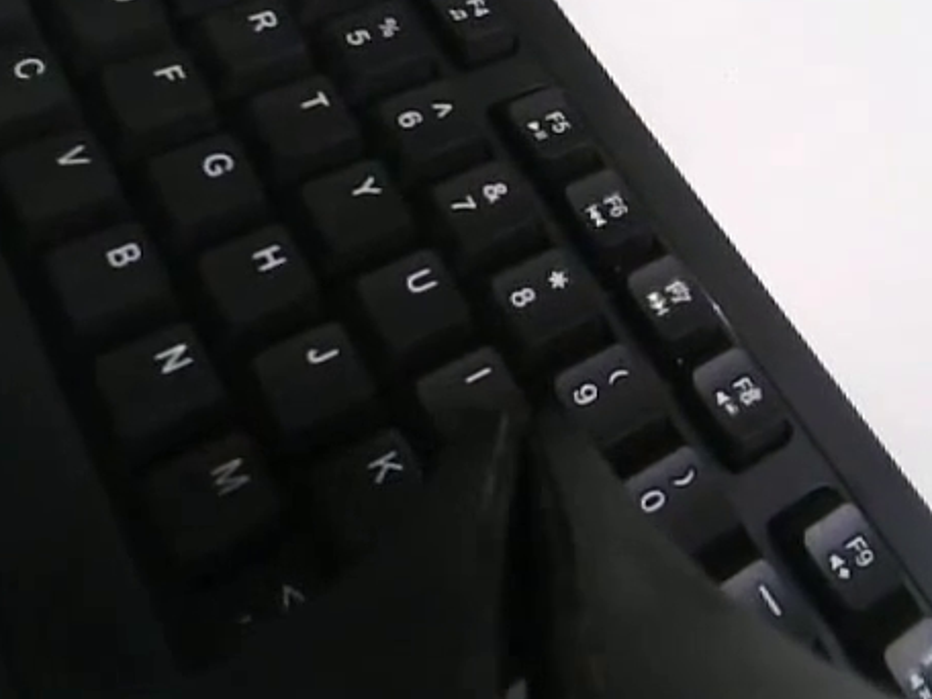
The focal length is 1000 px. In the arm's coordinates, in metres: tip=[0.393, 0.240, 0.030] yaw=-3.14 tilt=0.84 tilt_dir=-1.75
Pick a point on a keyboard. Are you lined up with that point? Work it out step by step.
Keyboard: pixel (252, 178)
Spot straight below the gripper: (483, 570)
Error right in the image ~ -0.038 m
Error up in the image ~ 0.058 m
Image right, in the arm's axes = (cos(yaw), sin(yaw)) = (cos(-3.14), sin(-3.14)) = (-1.000, -0.002)
Image up, in the arm's axes = (-sin(yaw), cos(yaw)) = (0.002, -1.000)
Move = error right * image right + error up * image up = -0.038 * (-1.000, -0.002) + 0.058 * (0.002, -1.000) = (0.038, -0.058) m
New position = tip + move = (0.393, 0.240) + (0.038, -0.058) = (0.431, 0.182) m
Distance to move = sqrt(0.038**2 + (-0.058)**2) = 0.069 m
Lined up (within 0.02 m)? 0.069 >= 0.02, so no
